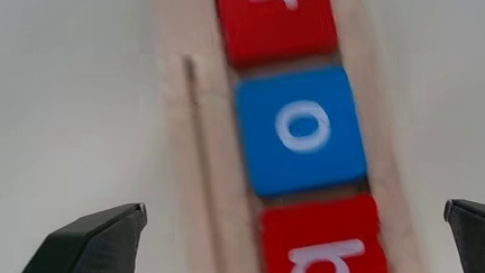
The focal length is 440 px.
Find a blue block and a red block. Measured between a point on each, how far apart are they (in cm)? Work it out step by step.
Blue block: at (296, 117), depth ≈ 11.2 cm
Red block: at (326, 266), depth ≈ 10.6 cm
Difference in the image plane ≈ 3.7 cm
Depth difference = 11.2 - 10.6 = 0.6 cm
Straight-line distance = √(difference in the image plane² + depth difference²) = √(3.7² + 0.6²) = 3.7 cm
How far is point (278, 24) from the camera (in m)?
0.119
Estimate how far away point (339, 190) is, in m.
0.116
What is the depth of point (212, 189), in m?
0.116
